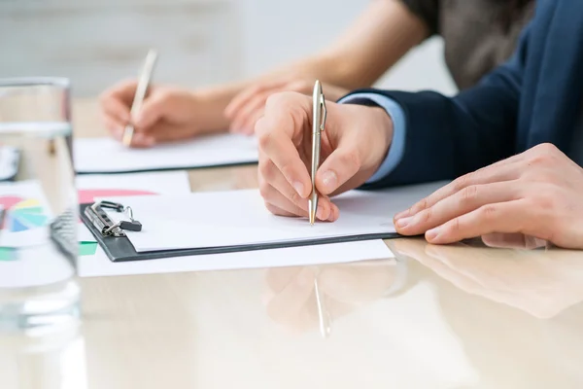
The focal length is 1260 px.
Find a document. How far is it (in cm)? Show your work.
Pixel: (256, 221)
Endpoints: (113, 218), (442, 183)
Apparent size = sqrt((442 - 113)**2 + (218 - 183)**2) = 331 px
Real size ~ 30.6 cm
Depth = focal length * real size / apparent size = 1260 * 30.6 / 331 = 116.5 cm
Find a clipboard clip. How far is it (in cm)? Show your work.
Pixel: (108, 223)
Endpoints: (85, 210), (141, 229)
Apparent size = sqrt((141 - 85)**2 + (229 - 210)**2) = 59 px
Real size ~ 5.3 cm
Depth = focal length * real size / apparent size = 1260 * 5.3 / 59 = 113.2 cm
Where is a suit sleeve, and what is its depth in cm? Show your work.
Pixel: (457, 126)
Endpoints: (363, 187), (521, 86)
Apparent size = sqrt((521 - 363)**2 + (187 - 86)**2) = 188 px
Real size ~ 20.2 cm
Depth = focal length * real size / apparent size = 1260 * 20.2 / 188 = 135.4 cm
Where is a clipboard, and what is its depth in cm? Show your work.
Pixel: (129, 254)
Endpoints: (83, 222), (397, 236)
Apparent size = sqrt((397 - 83)**2 + (236 - 222)**2) = 314 px
Real size ~ 27.7 cm
Depth = focal length * real size / apparent size = 1260 * 27.7 / 314 = 111.2 cm
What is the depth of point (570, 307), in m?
0.953
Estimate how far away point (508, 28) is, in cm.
176.8
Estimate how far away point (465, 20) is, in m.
1.788
